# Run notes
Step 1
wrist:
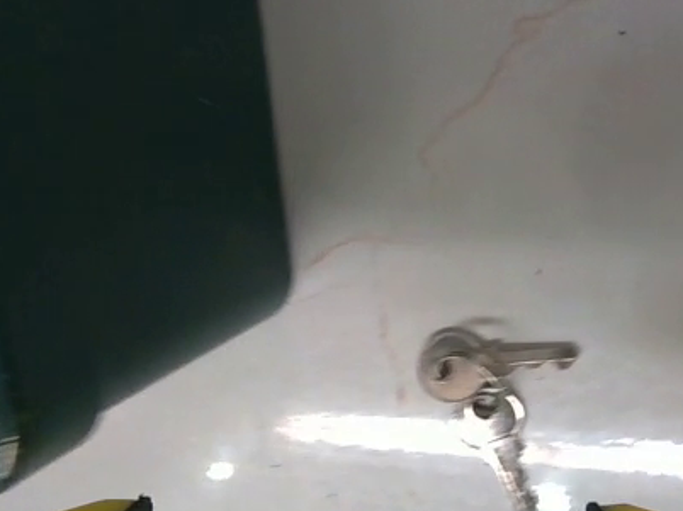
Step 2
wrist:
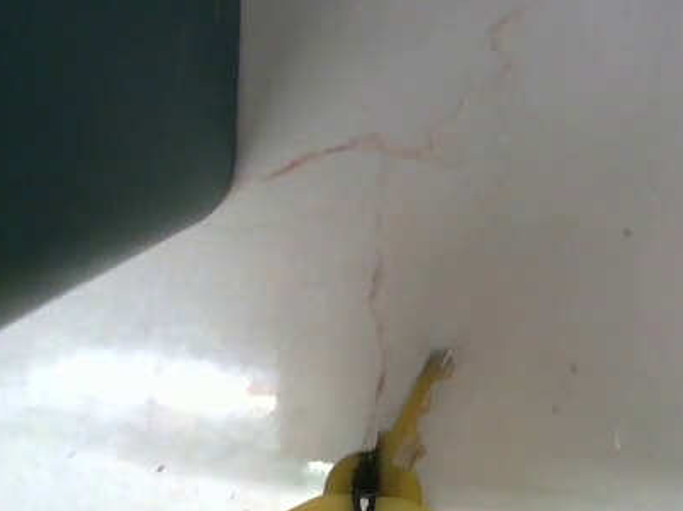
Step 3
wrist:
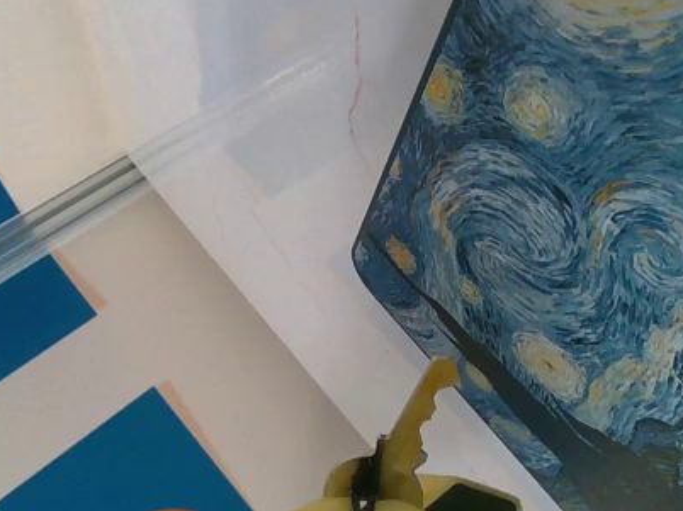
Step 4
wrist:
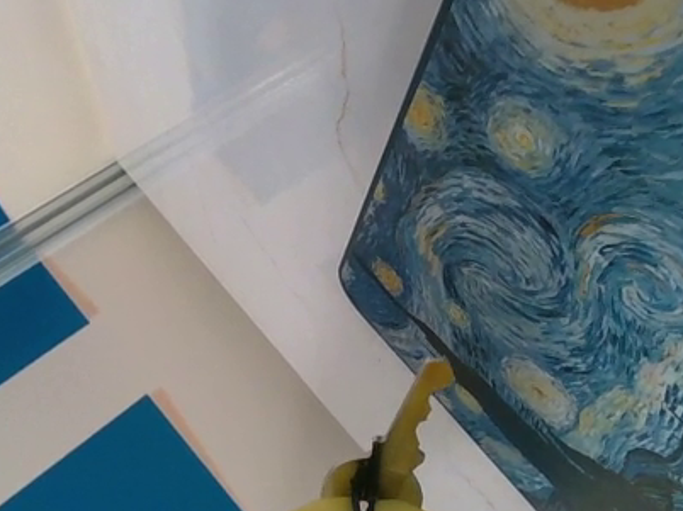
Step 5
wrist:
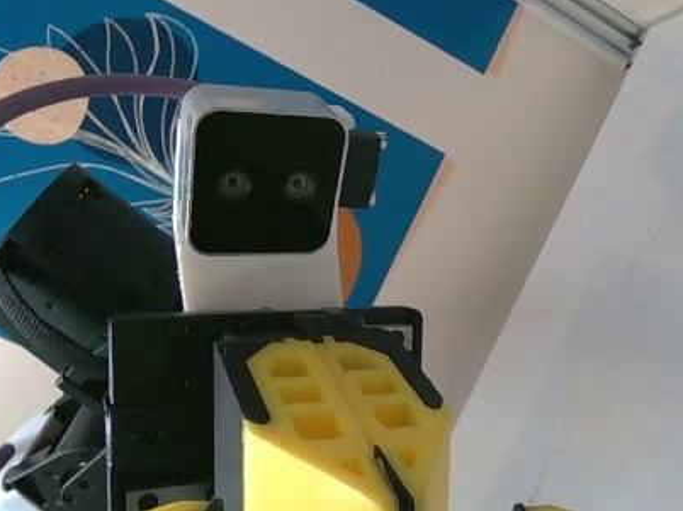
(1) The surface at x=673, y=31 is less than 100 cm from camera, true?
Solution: yep
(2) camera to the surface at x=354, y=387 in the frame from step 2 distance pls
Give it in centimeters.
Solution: Close to 9.9 cm.
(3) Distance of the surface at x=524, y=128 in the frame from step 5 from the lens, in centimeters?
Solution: It's 82.7 cm away.
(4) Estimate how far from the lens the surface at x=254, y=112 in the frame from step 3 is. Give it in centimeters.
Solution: About 42.1 cm from the camera.
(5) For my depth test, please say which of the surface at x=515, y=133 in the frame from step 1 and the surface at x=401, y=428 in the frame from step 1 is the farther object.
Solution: It would be the surface at x=401, y=428 in the frame from step 1.
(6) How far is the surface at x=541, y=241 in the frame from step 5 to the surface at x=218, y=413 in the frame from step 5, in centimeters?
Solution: It comes to 73.2 cm.
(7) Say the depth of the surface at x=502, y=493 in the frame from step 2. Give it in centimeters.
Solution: I'd say 10.0 cm.
